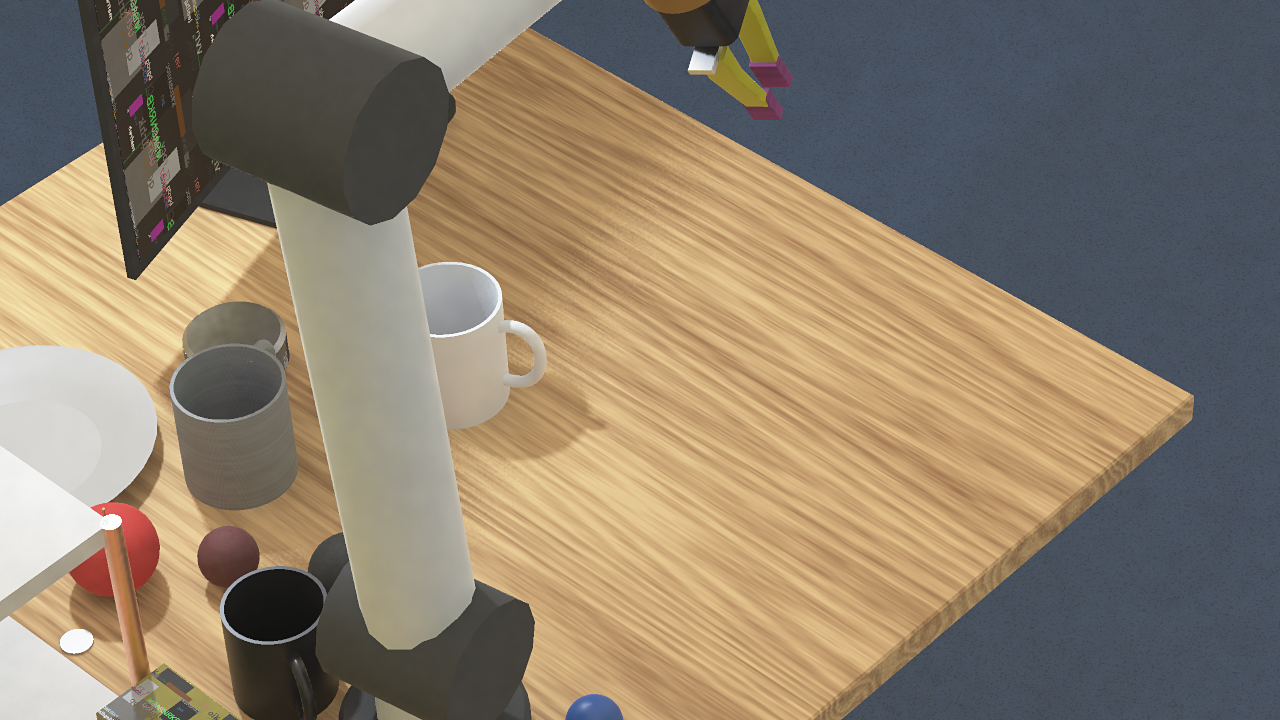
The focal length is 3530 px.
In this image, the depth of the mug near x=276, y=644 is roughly 8.4 feet.
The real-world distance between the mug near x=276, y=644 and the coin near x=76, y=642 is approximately 0.7 feet.
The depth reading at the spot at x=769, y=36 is 8.7 feet.
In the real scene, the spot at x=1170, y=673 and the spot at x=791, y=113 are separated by 3.4 feet, point to point.
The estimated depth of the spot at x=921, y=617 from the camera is 8.8 feet.
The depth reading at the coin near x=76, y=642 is 8.8 feet.
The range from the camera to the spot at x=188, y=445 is 9.0 feet.
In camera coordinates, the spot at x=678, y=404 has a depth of 9.4 feet.
